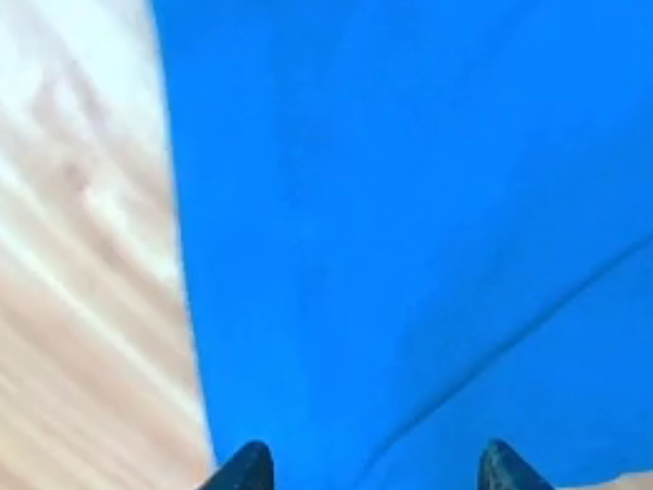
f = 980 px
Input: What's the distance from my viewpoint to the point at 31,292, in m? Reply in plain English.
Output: The distance between the lens and the point at 31,292 is 0.199m.
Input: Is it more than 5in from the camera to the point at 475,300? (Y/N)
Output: Y
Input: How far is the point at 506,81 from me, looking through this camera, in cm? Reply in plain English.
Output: The camera sees the point at 506,81 at a depth of 18.2cm.
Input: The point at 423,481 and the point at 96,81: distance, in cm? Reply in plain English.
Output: Between the point at 423,481 and the point at 96,81, the distance is 10.3cm.
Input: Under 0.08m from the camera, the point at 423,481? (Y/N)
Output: N
